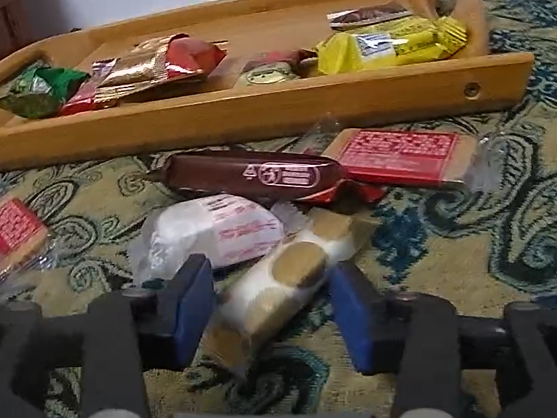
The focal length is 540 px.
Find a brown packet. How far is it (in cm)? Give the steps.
Pixel: (284, 280)
Edge pixels: (260, 260), (307, 302)
Apparent span = √((307 - 260)² + (302 - 260)²) = 63 px
Actual span ≈ 2.0 cm
Depth = focal length × actual span / apparent span = 540 × 2.0 / 63 = 17.1 cm
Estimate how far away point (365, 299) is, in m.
0.103
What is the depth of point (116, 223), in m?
0.226
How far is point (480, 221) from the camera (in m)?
0.182
